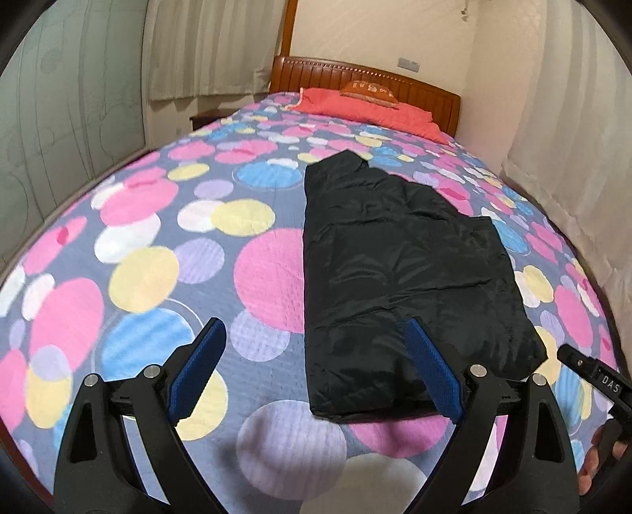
Operator: Give me the direct distance from pixel 190,198 to pixel 268,348. Give it in inches.
Robot: around 12.6 inches
Operator: Who's farther from the camera here, pixel 505,301 or pixel 430,367?
Robot: pixel 505,301
Operator: How far apart are pixel 342,190 and pixel 430,367 in real space, point to point, in inches?
Robot: around 10.1 inches
Operator: please estimate depth for pixel 342,190
Give it in inches.
Robot: around 11.9 inches
